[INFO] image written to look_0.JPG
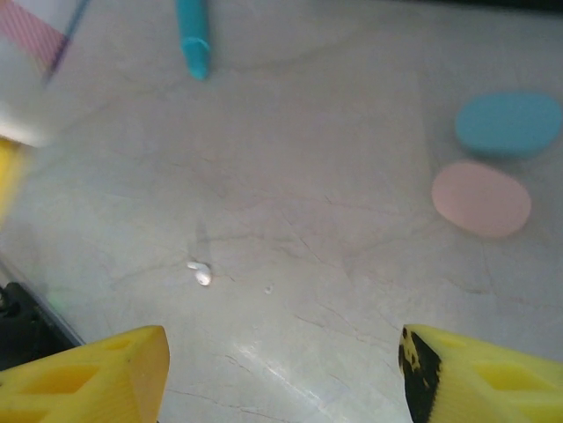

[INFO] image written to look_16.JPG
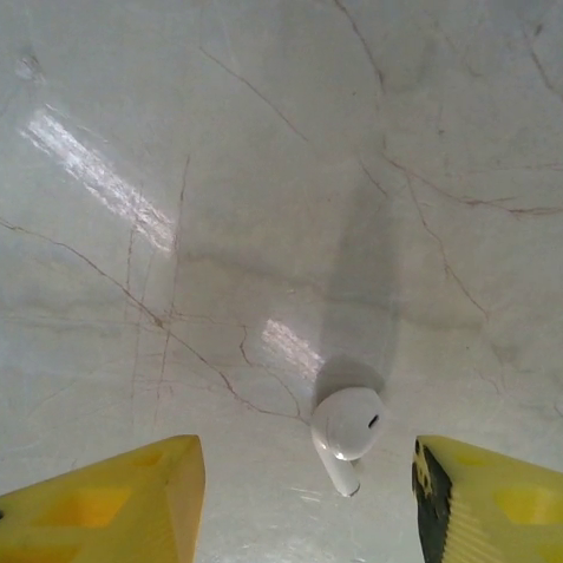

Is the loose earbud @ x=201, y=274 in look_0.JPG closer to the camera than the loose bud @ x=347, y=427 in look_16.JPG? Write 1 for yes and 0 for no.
0

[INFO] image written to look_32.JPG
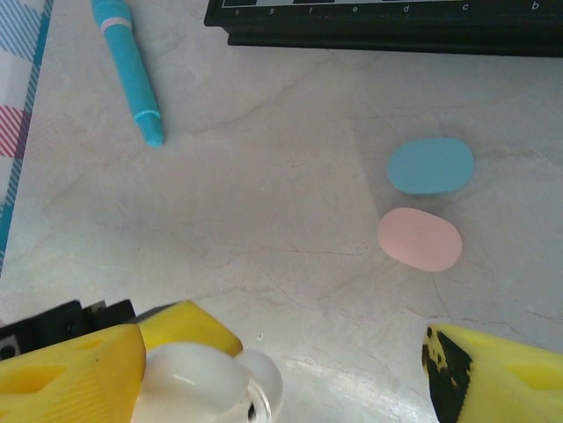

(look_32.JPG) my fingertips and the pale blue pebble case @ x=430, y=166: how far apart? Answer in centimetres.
20.4 centimeters

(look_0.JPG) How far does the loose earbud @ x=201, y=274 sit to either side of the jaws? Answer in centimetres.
Left 7.6 centimeters

